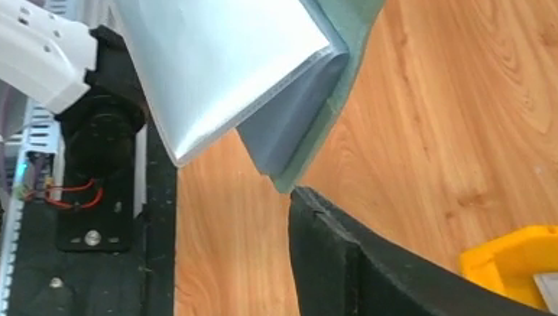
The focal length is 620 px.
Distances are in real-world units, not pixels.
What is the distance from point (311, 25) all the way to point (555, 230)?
42.4 centimetres

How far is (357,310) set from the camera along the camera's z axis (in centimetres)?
10.0

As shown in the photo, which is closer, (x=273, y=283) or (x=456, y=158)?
(x=273, y=283)

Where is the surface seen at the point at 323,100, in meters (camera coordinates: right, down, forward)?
(0.013, -0.018, 0.197)

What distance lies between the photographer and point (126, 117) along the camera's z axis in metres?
0.495

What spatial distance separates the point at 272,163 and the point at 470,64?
0.554 m

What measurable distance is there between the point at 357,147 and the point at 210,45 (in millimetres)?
472

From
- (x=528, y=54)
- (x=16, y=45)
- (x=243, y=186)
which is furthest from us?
(x=528, y=54)

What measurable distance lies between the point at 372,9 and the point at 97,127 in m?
0.373

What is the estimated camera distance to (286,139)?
21.8 centimetres

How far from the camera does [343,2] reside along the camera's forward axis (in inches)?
6.68

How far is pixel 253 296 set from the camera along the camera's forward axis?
1.805ft

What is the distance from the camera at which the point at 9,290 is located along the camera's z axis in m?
0.517

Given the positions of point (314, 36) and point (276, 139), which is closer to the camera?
point (314, 36)

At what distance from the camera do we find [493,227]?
2.035 feet

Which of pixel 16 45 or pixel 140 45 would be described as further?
pixel 16 45

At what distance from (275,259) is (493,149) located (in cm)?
25.8

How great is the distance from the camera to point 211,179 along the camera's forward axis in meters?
0.610

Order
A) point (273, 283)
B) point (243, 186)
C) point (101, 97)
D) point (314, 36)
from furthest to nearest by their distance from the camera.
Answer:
1. point (243, 186)
2. point (273, 283)
3. point (101, 97)
4. point (314, 36)

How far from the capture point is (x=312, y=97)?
19.4cm

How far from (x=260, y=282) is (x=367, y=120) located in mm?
215

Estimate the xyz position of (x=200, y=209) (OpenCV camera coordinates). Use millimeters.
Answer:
(-76, 49, 589)

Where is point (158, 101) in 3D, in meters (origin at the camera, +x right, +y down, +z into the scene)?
(-0.040, -0.019, 0.203)
